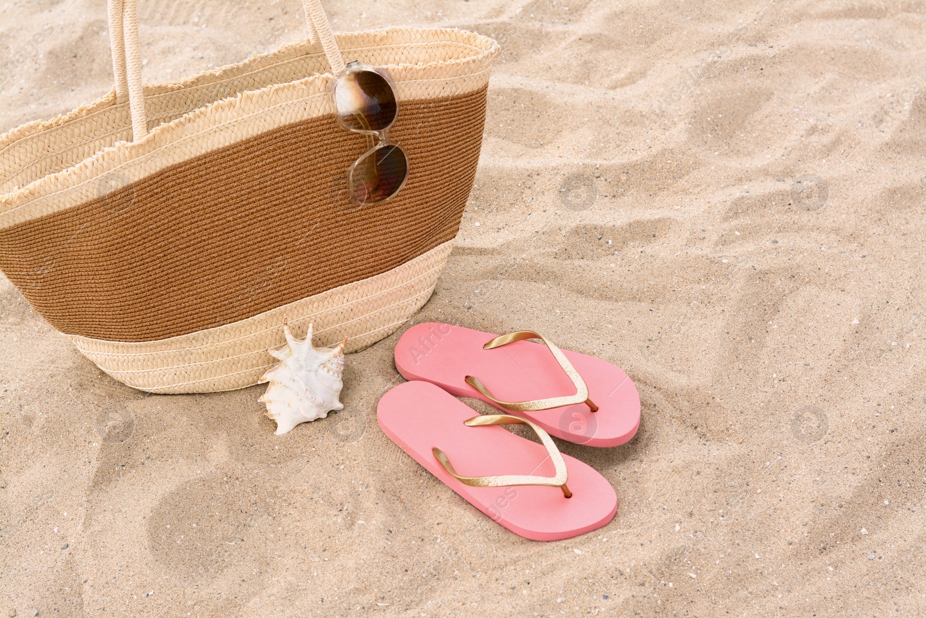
the pink flip flop at (525, 380), width
In centimeters, please. Digits only.
8.7

Looking at the picture, what's the actual width of the seashell? In centimeters, please. Digits only.
9.4

I'm wondering whether the sunglasses lens at (365, 101) is less wide than 9 centimeters.
yes

The sunglasses frame — real length? In centimeters, please. Digits only.
13.6

Whats the length of the sunglasses
In centimeters, please. Digits only.
13.3

